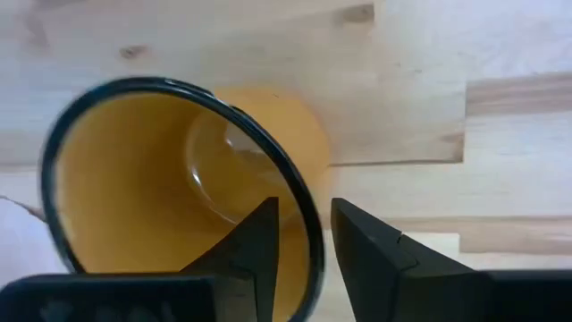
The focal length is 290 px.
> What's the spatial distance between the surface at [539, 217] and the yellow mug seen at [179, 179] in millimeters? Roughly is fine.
roughly 214 millimeters
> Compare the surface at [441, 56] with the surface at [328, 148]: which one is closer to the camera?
Looks like the surface at [441, 56].
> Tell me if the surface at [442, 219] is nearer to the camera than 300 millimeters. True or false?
true
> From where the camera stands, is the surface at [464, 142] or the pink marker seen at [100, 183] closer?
I don't see a pink marker.
